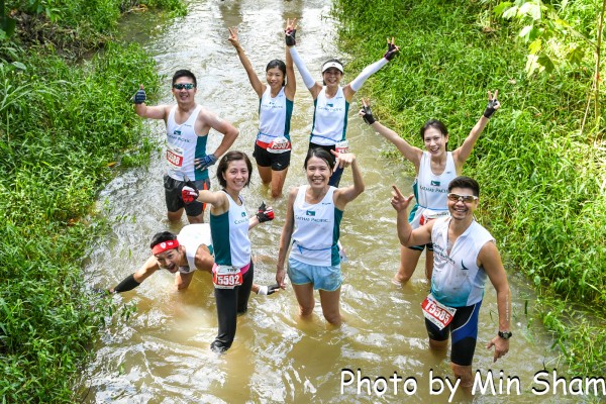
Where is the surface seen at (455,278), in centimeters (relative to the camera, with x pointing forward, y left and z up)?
(450, -118, -59)

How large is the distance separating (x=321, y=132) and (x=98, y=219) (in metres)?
3.03

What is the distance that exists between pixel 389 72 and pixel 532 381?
22.5 feet

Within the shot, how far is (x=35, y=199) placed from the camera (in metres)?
6.98

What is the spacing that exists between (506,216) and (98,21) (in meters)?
9.78

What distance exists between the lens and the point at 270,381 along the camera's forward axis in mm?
5203

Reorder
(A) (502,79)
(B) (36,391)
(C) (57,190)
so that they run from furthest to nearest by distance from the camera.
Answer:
(A) (502,79) > (C) (57,190) > (B) (36,391)

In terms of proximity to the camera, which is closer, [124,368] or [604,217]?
[124,368]

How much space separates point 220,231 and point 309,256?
80 centimetres

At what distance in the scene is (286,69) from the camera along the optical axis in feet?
23.8

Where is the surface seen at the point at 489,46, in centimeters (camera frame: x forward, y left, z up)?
(1030, -331, 276)

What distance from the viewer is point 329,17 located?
1536cm

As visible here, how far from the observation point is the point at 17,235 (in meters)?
6.13

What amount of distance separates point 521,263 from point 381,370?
2.28m

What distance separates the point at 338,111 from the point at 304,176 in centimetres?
177

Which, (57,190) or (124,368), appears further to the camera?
(57,190)

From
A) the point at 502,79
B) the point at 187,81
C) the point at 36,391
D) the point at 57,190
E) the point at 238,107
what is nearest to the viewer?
the point at 36,391

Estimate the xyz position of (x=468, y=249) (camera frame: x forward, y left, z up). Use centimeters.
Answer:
(443, -126, -37)

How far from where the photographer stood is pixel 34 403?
471 cm

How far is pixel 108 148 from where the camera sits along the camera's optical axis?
866 cm

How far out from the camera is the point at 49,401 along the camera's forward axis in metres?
4.74

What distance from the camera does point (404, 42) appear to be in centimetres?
1115

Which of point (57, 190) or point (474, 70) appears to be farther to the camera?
point (474, 70)
